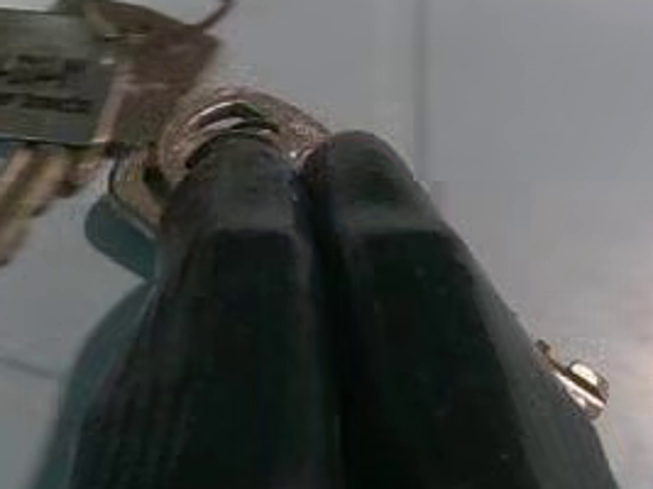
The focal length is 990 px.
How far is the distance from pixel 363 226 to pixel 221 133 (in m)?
0.046

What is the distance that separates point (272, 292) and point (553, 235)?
49 millimetres

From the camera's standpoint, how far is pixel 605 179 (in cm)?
11.7

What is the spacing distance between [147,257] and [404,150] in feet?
0.105

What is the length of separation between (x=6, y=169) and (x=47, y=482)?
37mm

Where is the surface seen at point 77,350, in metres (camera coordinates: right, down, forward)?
(-0.027, 0.011, 0.106)

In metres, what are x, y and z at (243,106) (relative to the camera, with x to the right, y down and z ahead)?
(-0.010, -0.017, 0.122)

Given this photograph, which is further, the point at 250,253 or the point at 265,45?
the point at 265,45

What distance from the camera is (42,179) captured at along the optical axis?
115 mm

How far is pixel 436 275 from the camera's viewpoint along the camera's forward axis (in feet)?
0.226

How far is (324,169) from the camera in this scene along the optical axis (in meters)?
0.103

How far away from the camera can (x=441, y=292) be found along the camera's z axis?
68mm

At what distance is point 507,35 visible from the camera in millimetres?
126

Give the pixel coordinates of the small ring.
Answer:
[233,130]

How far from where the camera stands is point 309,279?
7.8 cm

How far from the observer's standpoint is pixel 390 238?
0.242 ft
